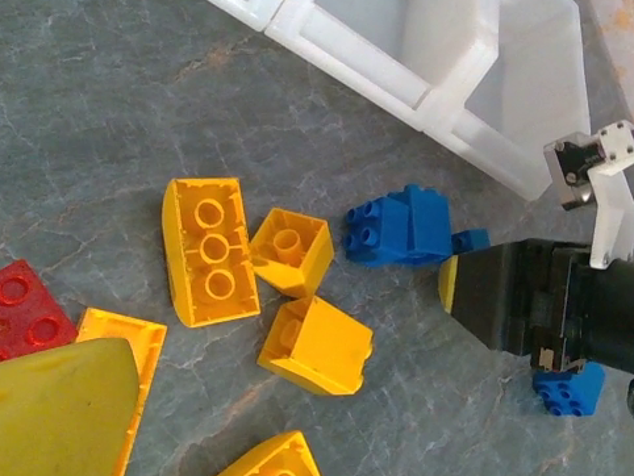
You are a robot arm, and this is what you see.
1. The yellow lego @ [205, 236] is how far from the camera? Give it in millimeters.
I'd say 228 millimeters.
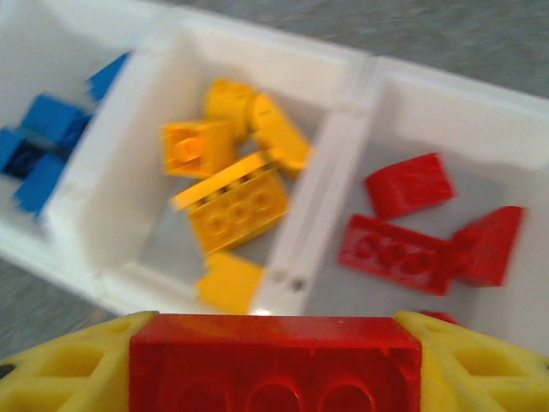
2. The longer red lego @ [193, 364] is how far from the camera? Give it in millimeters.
I'd say 70 millimeters.
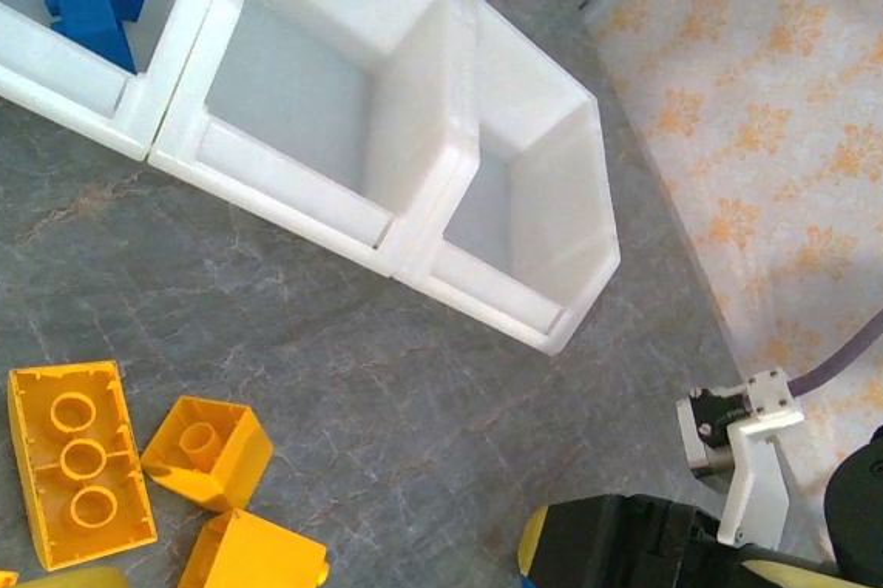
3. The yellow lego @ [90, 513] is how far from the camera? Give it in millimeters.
I'd say 191 millimeters.
